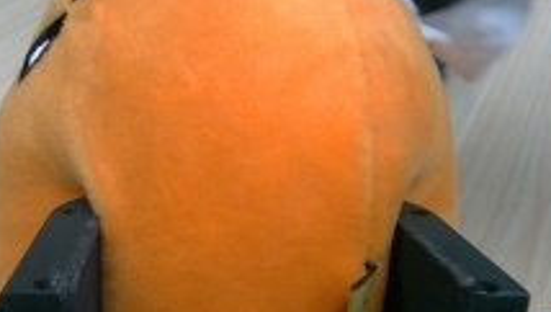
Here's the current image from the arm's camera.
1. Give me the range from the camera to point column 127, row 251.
Around 8.1cm.
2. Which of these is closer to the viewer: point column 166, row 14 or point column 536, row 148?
It looks like point column 166, row 14 is nearer.
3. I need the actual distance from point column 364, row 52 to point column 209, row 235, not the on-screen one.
Best guess: 3.6cm.
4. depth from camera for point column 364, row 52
The camera is 8.8cm from point column 364, row 52.
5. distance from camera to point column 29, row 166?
I'd say 9.3cm.
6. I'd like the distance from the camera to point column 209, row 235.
That's 8.0cm.
